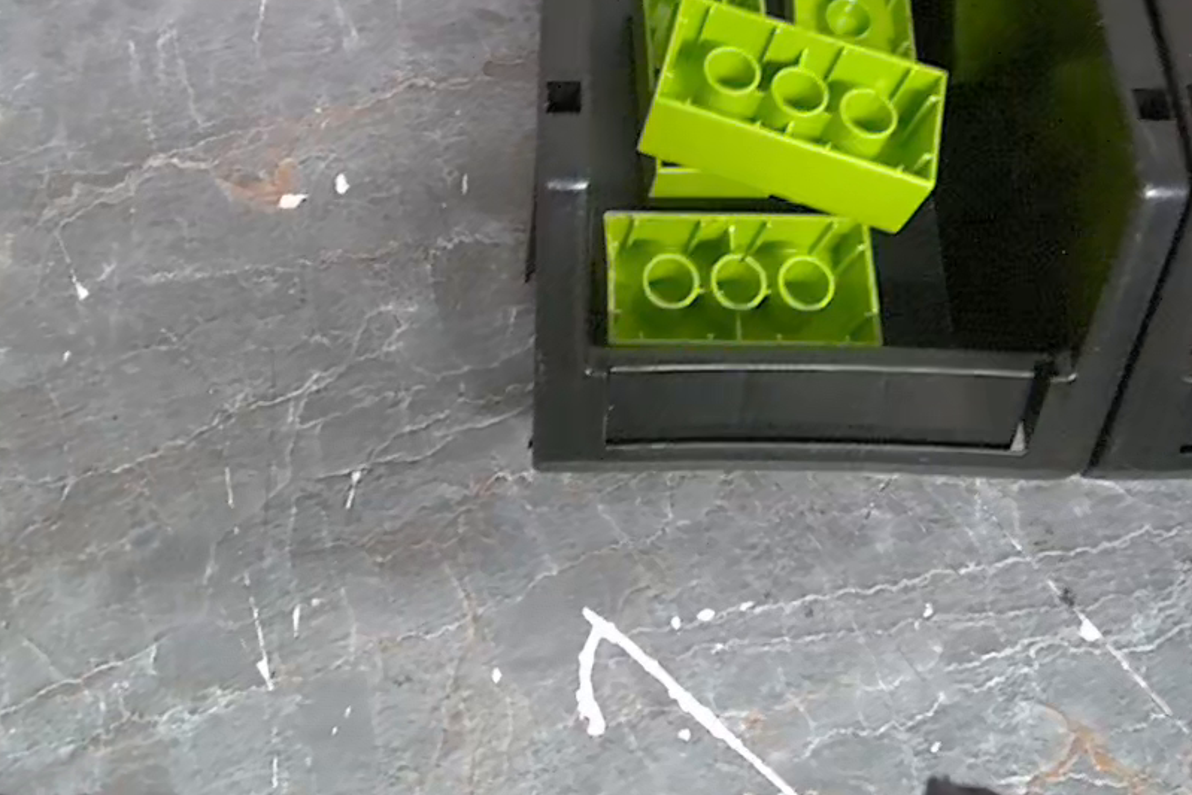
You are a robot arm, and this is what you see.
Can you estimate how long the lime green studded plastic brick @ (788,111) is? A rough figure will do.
about 6 cm
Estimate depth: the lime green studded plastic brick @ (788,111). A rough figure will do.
about 23 cm
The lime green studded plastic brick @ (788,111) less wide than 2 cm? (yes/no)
no
